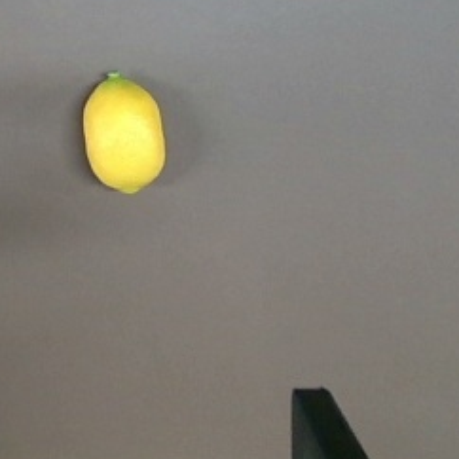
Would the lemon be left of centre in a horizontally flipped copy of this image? No.
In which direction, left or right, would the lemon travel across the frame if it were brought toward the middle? Right.
